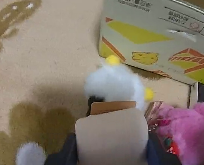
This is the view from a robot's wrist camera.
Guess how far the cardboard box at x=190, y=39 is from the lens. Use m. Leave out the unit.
0.14

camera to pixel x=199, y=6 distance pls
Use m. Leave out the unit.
0.25

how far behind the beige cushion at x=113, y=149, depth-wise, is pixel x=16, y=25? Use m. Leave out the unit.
0.12

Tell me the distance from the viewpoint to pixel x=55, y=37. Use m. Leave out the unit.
0.23

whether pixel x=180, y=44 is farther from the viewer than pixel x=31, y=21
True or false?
False.

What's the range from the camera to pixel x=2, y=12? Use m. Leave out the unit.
0.26

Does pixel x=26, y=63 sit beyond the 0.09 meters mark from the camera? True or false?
True.

